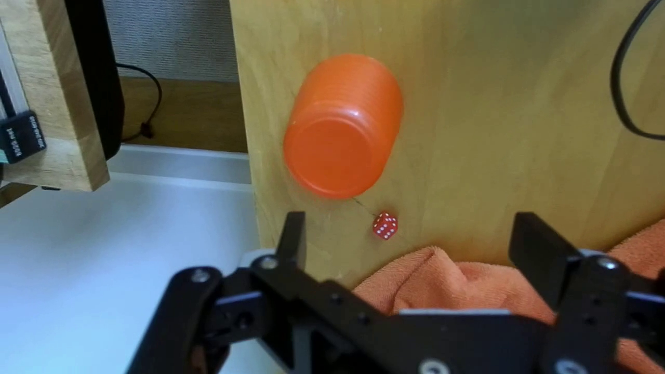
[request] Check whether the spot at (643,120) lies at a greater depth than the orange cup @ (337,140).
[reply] Yes
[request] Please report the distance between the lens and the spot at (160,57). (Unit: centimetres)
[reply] 108.3
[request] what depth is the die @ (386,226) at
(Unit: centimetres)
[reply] 31.5
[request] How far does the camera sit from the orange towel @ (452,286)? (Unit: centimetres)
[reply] 29.9
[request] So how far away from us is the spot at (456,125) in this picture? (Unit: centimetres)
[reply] 27.2
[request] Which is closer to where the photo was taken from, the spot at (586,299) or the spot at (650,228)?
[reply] spot at (586,299)
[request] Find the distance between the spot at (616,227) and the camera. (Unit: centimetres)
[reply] 29.2
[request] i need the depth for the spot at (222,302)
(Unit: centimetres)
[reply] 10.7
